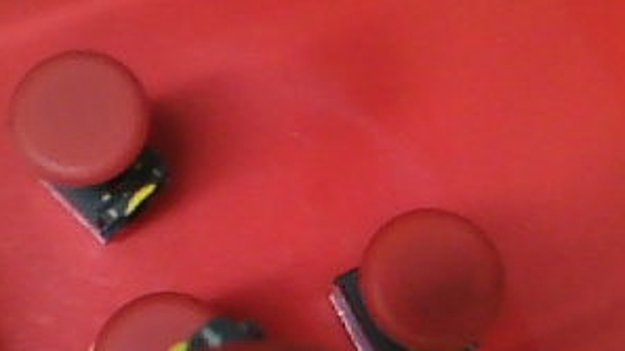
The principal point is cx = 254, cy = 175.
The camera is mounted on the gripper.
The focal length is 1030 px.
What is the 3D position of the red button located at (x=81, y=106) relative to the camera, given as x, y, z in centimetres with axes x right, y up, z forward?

(-4.7, 1.9, 28.0)

